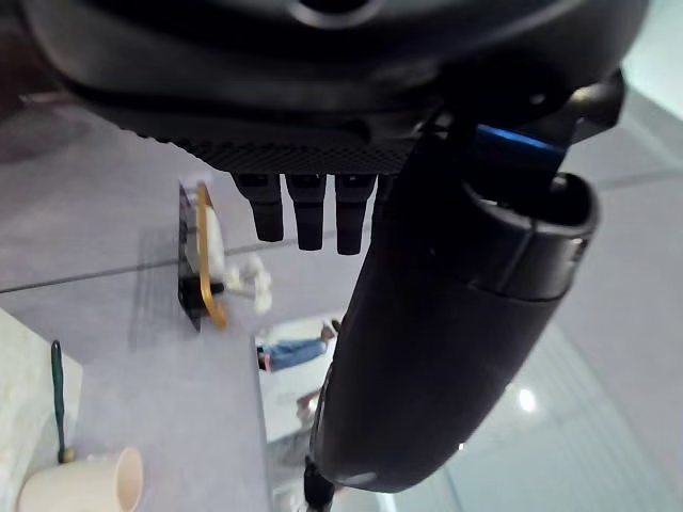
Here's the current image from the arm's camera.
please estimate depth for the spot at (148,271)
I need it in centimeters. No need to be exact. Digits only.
72

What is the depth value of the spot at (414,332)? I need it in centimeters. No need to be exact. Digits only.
6

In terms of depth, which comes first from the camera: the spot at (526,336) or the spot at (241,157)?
spot at (526,336)

